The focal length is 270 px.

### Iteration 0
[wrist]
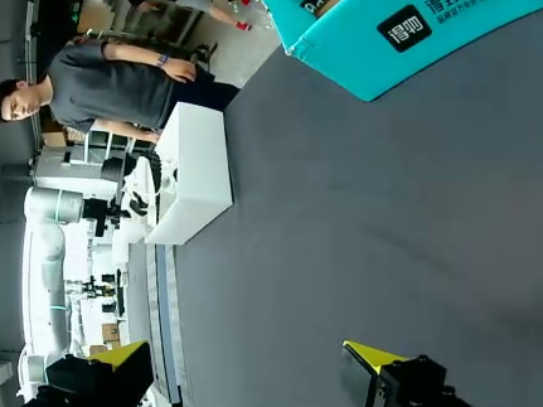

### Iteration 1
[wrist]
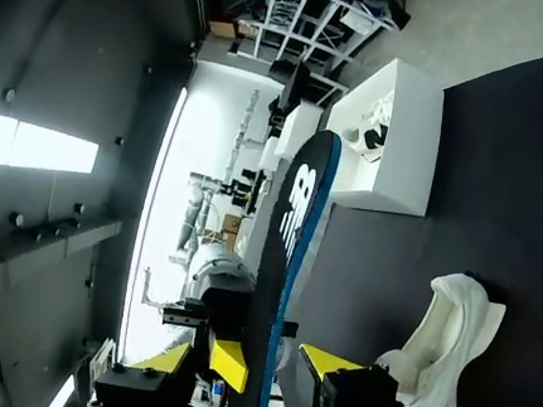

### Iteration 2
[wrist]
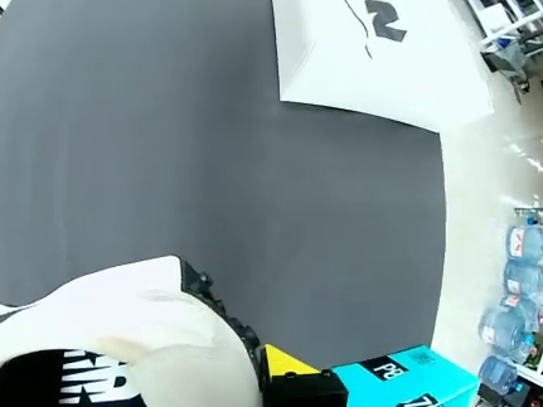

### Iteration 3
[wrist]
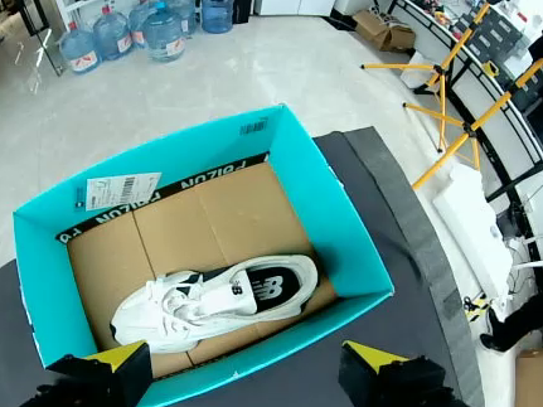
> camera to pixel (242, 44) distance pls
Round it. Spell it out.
one hundred ninety centimetres
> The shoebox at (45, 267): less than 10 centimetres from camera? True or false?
false
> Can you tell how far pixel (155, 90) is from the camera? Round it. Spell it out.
one hundred fifty-five centimetres
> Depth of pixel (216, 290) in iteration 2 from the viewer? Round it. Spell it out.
thirty-two centimetres
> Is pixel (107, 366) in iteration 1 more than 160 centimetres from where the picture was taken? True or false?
true
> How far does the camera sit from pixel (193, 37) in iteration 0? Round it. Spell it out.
four hundred twenty-one centimetres
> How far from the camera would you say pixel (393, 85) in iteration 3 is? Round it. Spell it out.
two hundred four centimetres
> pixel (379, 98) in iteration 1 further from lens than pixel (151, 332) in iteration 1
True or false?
false
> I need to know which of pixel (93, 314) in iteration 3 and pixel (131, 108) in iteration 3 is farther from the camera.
pixel (131, 108) in iteration 3
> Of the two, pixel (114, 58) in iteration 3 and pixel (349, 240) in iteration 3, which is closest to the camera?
pixel (349, 240) in iteration 3
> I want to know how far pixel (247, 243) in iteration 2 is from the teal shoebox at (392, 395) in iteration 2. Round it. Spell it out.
twenty-eight centimetres
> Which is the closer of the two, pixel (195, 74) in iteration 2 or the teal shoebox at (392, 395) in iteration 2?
the teal shoebox at (392, 395) in iteration 2
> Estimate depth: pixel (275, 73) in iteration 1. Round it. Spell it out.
four hundred twenty-five centimetres
